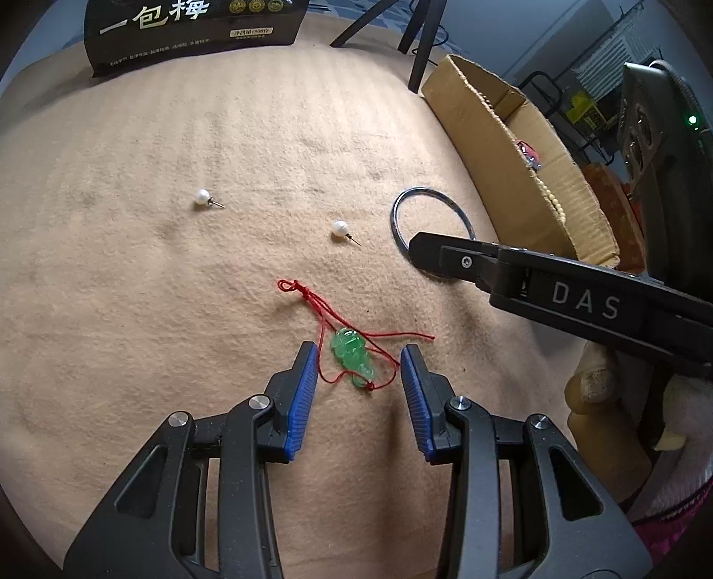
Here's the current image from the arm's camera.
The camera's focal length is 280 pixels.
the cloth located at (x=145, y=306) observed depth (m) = 0.104
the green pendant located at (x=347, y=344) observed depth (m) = 0.134
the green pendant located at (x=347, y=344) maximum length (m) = 0.030
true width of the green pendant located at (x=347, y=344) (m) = 0.015
